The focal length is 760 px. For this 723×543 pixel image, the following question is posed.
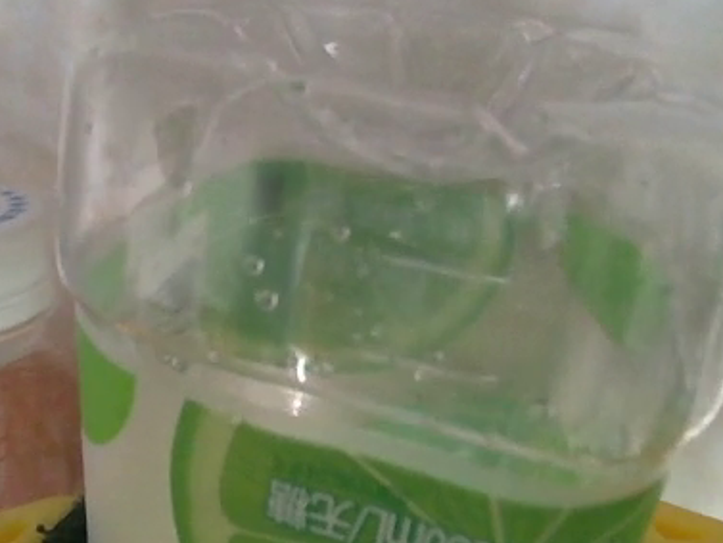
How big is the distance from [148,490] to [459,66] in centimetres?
7.2

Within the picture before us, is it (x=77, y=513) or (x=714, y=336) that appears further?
(x=714, y=336)

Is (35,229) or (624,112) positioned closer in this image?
(624,112)

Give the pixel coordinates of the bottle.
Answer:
[411,242]

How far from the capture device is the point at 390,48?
0.112m

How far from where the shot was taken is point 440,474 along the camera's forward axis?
0.061m

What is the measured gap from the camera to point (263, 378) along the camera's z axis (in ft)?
0.210

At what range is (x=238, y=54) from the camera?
124 mm

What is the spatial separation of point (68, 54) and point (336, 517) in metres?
0.113

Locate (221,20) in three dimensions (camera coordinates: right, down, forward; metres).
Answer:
(-0.023, -0.042, 0.123)

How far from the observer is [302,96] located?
118mm

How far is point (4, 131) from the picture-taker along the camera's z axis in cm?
15.6

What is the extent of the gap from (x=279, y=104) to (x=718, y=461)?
84 mm

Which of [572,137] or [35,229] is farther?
[35,229]

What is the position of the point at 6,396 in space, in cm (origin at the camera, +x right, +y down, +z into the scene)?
(-6.3, 2.2, 13.1)

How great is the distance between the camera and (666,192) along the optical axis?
0.330 ft

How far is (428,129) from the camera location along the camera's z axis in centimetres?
11.0
